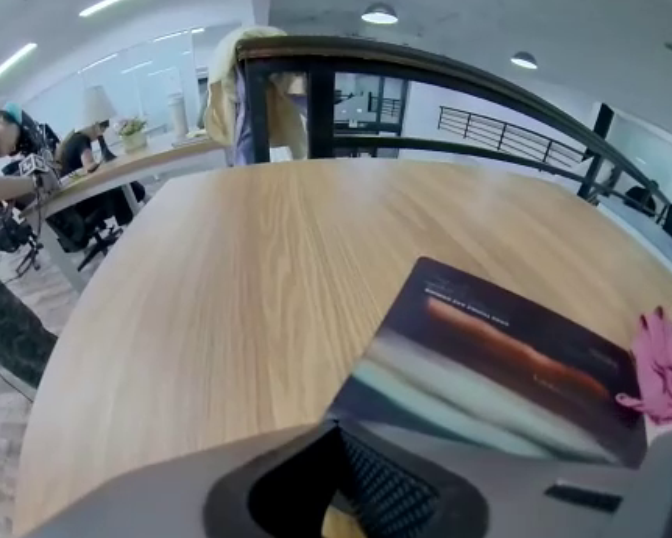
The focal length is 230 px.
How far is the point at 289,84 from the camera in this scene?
50.1 centimetres

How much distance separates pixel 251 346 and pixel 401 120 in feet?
22.443

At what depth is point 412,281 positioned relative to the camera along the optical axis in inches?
7.36

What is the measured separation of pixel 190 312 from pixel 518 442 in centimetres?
22.5

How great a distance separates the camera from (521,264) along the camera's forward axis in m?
0.222

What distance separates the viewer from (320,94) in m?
0.496

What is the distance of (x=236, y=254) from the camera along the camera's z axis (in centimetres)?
20.9

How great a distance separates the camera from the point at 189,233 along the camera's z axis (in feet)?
0.798

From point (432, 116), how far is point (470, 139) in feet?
3.505

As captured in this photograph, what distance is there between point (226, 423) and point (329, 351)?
0.070m

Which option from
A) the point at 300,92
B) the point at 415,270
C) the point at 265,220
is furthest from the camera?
the point at 300,92

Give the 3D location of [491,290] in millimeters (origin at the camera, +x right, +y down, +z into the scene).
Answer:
(135, 16, 182)

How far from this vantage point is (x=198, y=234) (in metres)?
0.239

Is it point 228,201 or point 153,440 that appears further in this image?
point 228,201

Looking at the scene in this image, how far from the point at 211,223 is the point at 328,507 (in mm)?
286

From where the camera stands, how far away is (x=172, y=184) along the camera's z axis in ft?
1.267

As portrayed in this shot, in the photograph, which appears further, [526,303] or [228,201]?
[228,201]

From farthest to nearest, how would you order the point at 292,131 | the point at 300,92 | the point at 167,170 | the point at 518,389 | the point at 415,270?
the point at 167,170
the point at 292,131
the point at 300,92
the point at 415,270
the point at 518,389

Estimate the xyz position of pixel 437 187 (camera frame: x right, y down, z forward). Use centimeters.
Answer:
(17.3, -14.2, 38.4)

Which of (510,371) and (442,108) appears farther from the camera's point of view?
(442,108)

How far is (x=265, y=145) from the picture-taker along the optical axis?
54.7 centimetres

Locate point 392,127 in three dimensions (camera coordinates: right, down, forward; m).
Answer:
(1.400, -3.598, 5.520)

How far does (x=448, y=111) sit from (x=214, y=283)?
678.4 centimetres
